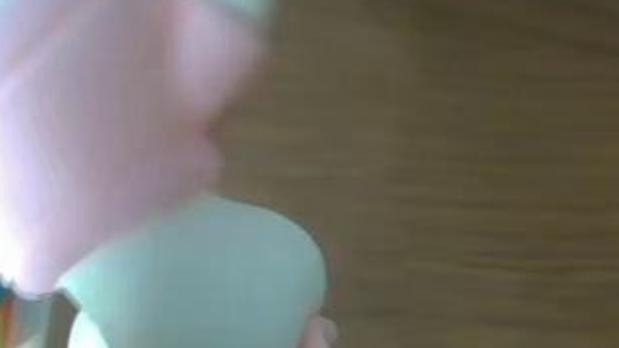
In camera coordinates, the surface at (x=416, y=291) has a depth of 30 centimeters.
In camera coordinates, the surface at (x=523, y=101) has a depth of 30 centimeters.
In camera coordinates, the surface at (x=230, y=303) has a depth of 8 centimeters.
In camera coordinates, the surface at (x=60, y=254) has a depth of 8 centimeters.
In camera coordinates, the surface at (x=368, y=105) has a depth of 30 centimeters.
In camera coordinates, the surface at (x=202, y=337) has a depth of 8 centimeters.
